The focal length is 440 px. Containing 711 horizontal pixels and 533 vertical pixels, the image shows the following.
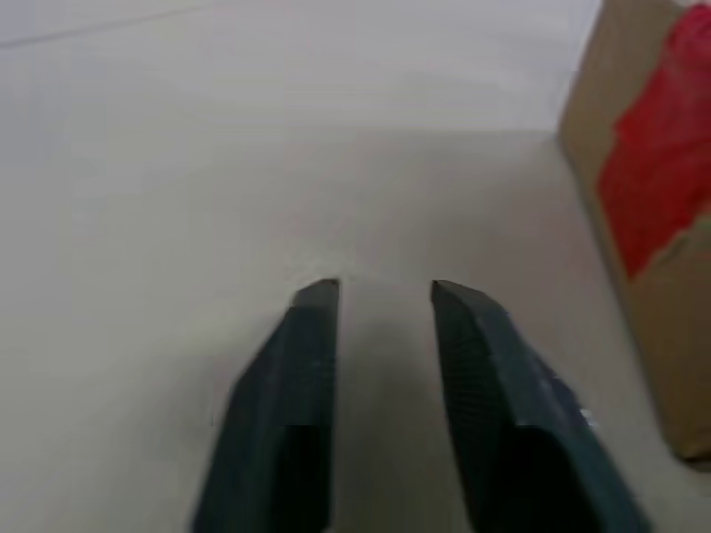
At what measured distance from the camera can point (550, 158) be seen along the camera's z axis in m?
0.16

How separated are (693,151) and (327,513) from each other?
10.8cm

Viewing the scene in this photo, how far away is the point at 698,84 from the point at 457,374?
88 millimetres

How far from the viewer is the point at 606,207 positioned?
13.3 centimetres

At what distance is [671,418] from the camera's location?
0.09 m

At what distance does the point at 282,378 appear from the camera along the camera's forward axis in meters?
0.07

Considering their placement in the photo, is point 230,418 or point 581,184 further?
point 581,184

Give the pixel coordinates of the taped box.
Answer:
(667, 356)

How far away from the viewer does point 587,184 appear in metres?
0.15

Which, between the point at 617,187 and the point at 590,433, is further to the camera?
the point at 617,187

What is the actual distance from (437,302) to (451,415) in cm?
2.1

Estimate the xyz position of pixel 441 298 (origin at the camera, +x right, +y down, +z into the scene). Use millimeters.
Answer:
(16, 6, 83)

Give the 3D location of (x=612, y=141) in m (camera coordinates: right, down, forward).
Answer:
(0.077, -0.038, 0.130)

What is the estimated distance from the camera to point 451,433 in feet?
0.23

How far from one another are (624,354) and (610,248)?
0.117 feet

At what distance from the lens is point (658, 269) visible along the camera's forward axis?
0.346 ft

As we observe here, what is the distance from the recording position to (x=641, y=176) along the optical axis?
11.6 cm
